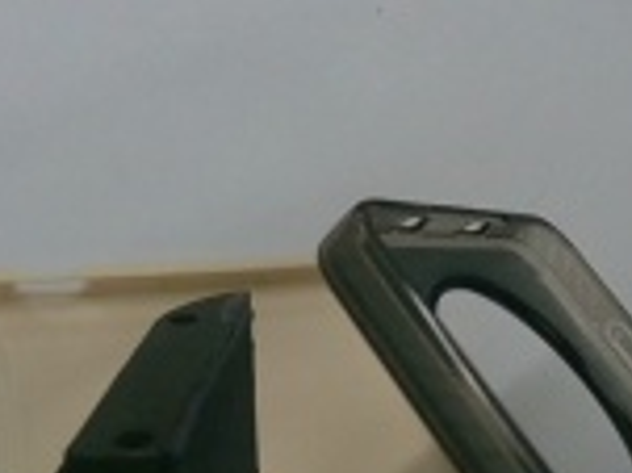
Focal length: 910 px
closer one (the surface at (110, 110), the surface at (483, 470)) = The surface at (483, 470).
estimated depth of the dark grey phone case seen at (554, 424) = 0.250 m.
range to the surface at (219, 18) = 0.311 m.
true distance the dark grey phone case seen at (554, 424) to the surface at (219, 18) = 0.171 m.
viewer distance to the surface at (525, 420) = 0.248 m.
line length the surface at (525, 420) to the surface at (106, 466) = 0.197 m.
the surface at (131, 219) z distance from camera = 0.259 m.
